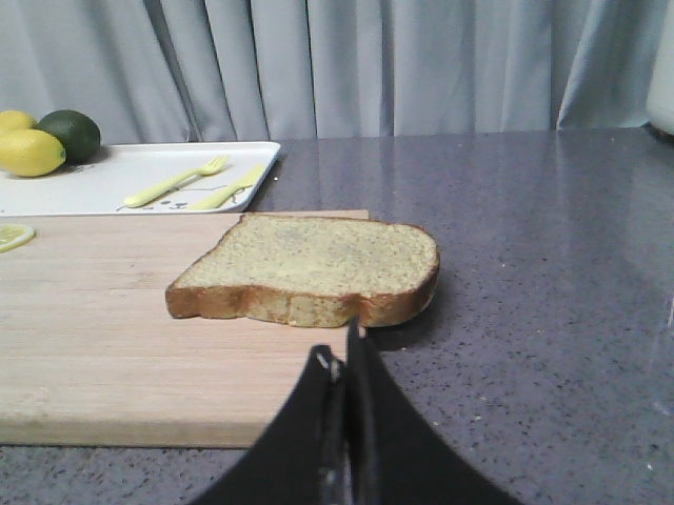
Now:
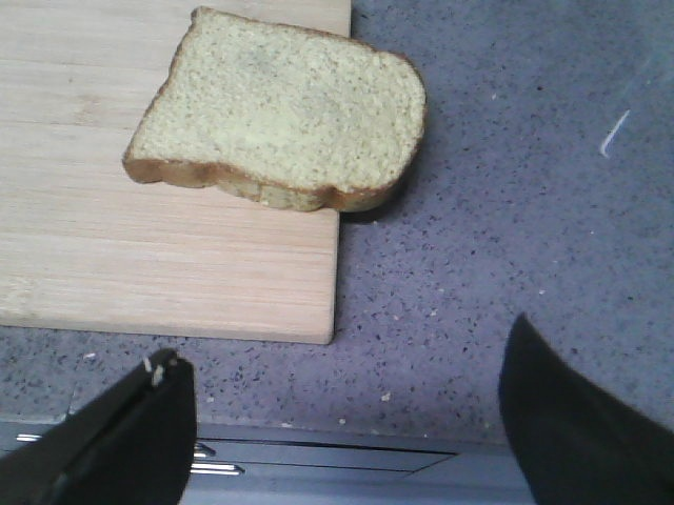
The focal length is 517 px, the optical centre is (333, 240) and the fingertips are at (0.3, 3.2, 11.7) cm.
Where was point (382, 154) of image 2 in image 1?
[402, 274]
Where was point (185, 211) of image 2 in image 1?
[217, 334]
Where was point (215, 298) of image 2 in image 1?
[236, 394]
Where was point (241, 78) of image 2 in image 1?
[277, 242]
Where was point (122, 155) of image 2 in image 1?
[167, 287]
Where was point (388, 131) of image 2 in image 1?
[405, 263]
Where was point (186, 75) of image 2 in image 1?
[231, 244]
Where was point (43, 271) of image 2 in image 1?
[67, 382]
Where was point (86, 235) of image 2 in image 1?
[119, 354]
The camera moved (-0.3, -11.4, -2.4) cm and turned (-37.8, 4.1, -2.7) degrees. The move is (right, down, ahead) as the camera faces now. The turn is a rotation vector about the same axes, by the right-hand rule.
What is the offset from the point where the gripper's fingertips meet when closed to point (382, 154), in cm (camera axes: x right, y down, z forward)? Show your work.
Match in image 1: (402, 274)
Lens distortion: small
Without the rotation = (402, 274) rotated by (37.8, -4.1, 2.7) degrees = (381, -105)
Disparity in y = -105 − 154 = -259 px
Pixels from centre = -105 − 240 = -345 px
Depth = (focal length × move down − pixels from centre × move ahead) / disparity = (517 × (-11.4) − (-345) × (-2.4)) / (-259) = (-5893.8 − 828) / (-259) = -6721.8 / (-259) = 26.0 cm
Right of the camera = (x − centre x) × depth / focal length = (382 − 333) × 26.0 / 517 = 2.5 cm
Down from the camera = (y − centre y) × depth / focal length = (154 − 240) × 26.0 / 517 = -4.3 cm
From the fingertips = (right, down, depth) − fingertips = (2.5, -4.3, 26.0) − (0.3, 3.2, 11.7) = (2.2, -7.5, 14.3) cm
Between the fingers? no
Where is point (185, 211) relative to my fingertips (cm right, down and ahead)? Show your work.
Match in image 1: (217, 334)
Lens distortion: small
Without the rotation = (217, 334) rotated by (37.8, -4.1, 2.7) degrees = (164, -39)
Disparity in y = -39 − 211 = -250 px
Pixels from centre = -39 − 240 = -279 px
Depth = (focal length × move down − pixels from centre × move ahead) / disparity = (517 × (-11.4) − (-279) × (-2.4)) / (-250) = (-5893.8 − 669.6) / (-250) = -6563.4 / (-250) = 26.3 cm
Right of the camera = (x − centre x) × depth / focal length = (185 − 333) × 26.3 / 517 = -7.5 cm
Down from the camera = (y − centre y) × depth / focal length = (211 − 240) × 26.3 / 517 = -1.5 cm
From the fingertips = (right, down, depth) − fingertips = (-7.5, -1.5, 26.3) − (0.3, 3.2, 11.7) = (-7.8, -4.7, 14.6) cm
Between the fingers? no
